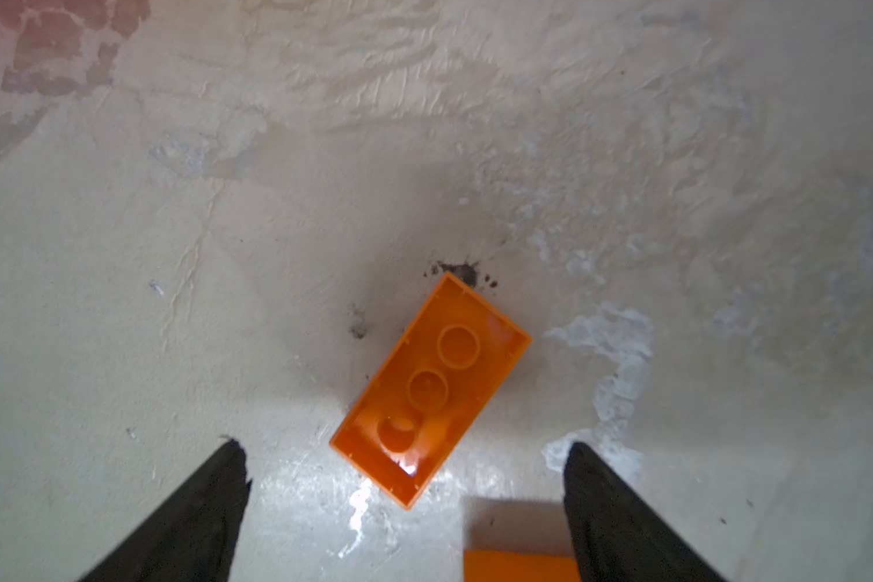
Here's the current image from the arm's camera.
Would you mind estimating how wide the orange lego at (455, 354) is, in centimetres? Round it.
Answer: Maybe 3 centimetres.
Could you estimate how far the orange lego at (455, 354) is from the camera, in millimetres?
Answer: 125 millimetres from the camera.
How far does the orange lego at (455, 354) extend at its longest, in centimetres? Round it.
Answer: Around 6 centimetres, longest side.
